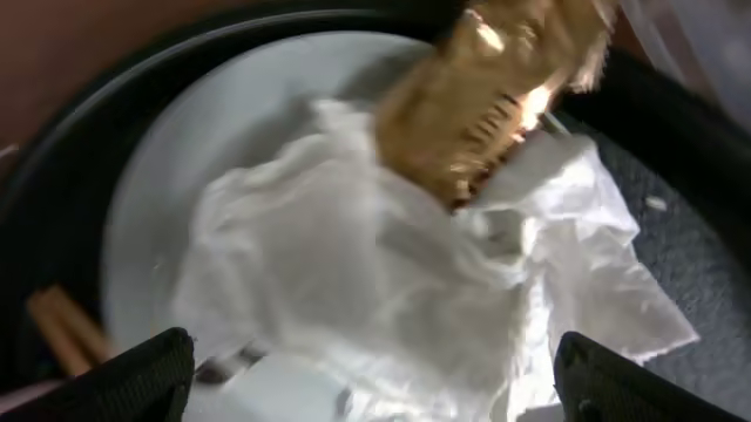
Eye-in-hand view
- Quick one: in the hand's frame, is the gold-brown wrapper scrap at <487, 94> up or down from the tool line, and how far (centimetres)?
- 5.5 centimetres up.
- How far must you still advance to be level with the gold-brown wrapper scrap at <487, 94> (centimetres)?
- 4.9 centimetres.
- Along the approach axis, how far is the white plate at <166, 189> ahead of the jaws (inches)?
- 3.1 inches.
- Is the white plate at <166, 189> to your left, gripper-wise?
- Yes.
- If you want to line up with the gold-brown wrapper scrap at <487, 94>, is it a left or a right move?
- Right.
